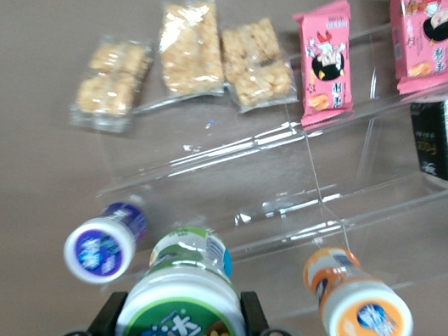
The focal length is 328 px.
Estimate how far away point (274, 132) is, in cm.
41.9
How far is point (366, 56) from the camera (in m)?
0.399
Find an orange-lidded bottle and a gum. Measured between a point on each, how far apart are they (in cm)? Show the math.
Orange-lidded bottle: pixel (360, 306), depth ≈ 21.5 cm
Gum: pixel (182, 332), depth ≈ 12.8 cm
Gap across the image ≈ 11.3 cm
Depth gap = 21.5 - 12.8 = 8.7 cm
Straight-line distance = sqrt(gap across the image^2 + depth gap^2) = sqrt(11.3^2 + 8.7^2) = 14.3 cm
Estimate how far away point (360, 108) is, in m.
0.409
